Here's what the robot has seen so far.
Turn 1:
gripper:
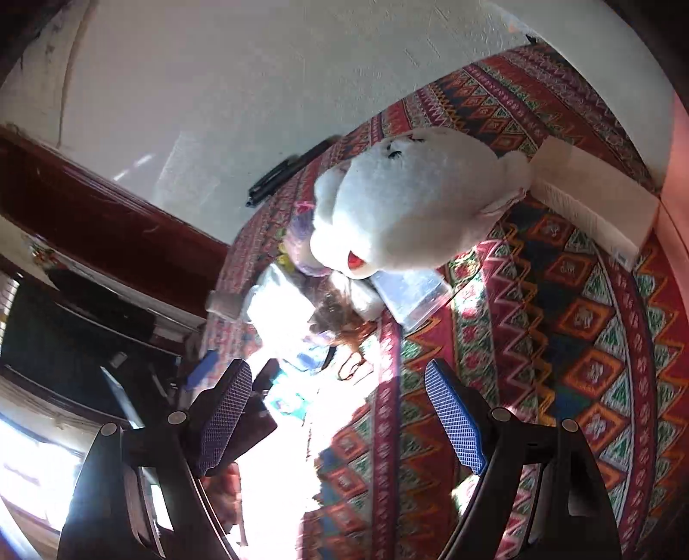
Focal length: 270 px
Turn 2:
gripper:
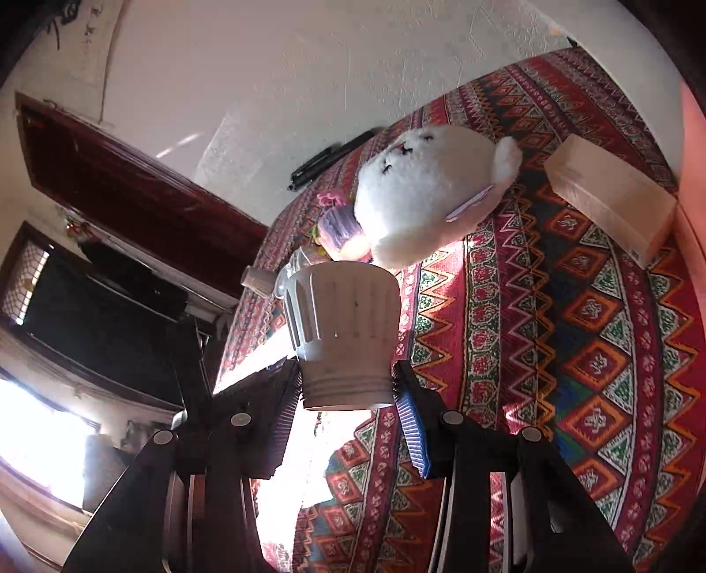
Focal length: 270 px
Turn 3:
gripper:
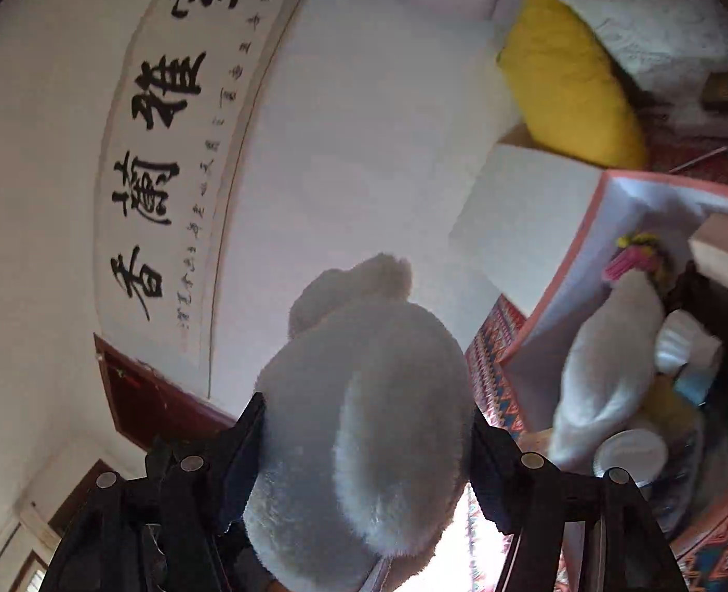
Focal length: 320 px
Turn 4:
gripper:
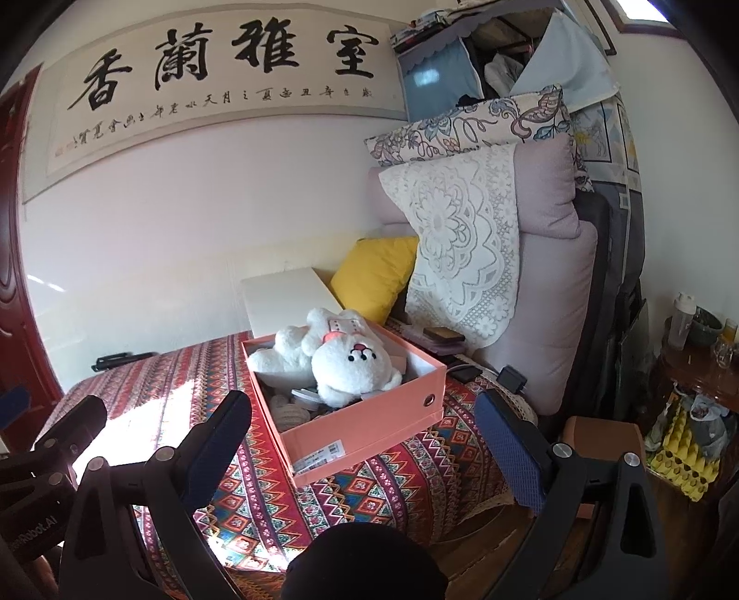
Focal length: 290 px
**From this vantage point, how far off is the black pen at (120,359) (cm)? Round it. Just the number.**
86

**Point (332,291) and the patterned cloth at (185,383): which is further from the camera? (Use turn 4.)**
point (332,291)

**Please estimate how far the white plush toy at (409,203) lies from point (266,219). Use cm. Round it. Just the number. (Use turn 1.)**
50

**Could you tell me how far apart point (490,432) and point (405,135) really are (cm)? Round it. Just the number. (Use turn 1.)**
19

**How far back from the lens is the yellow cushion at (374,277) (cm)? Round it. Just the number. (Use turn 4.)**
97

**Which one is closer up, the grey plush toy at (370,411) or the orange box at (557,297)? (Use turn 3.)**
grey plush toy

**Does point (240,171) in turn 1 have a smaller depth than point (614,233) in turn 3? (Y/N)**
N

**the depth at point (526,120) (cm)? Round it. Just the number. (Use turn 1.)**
20

